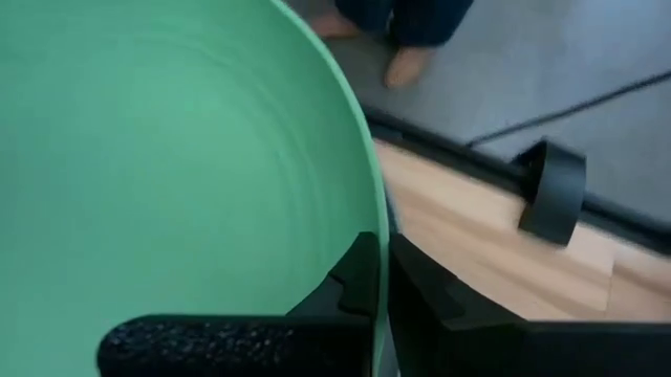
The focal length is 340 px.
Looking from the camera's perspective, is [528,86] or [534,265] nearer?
[534,265]

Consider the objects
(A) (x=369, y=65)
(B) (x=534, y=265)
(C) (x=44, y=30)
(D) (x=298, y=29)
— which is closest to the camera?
(D) (x=298, y=29)

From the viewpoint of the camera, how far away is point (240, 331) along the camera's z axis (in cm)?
3.5

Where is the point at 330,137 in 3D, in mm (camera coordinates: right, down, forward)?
(-3, -19, 122)

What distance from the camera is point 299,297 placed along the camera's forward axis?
13.0 centimetres

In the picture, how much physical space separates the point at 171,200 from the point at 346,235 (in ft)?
0.27

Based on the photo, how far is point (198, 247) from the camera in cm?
14.6

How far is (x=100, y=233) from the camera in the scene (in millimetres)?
151

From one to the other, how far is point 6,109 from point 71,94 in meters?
0.03

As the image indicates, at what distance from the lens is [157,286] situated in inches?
5.78

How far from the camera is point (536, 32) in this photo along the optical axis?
1044 mm

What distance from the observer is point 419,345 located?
0.217ft

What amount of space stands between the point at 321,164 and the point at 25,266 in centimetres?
13.9

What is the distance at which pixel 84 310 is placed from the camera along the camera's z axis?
0.15 meters

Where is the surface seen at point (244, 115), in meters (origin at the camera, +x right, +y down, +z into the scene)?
(-0.039, -0.032, 0.141)

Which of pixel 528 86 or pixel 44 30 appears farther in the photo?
pixel 528 86

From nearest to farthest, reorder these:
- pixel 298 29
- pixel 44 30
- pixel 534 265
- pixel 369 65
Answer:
1. pixel 298 29
2. pixel 44 30
3. pixel 534 265
4. pixel 369 65

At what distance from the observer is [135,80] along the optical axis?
0.15 meters

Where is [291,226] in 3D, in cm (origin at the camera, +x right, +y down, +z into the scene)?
(-1.8, 1.4, 13.5)

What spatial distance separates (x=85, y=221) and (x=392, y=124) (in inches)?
6.29

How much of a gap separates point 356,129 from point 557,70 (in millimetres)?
1167

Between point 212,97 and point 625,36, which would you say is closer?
point 212,97

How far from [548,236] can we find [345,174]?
0.13 metres
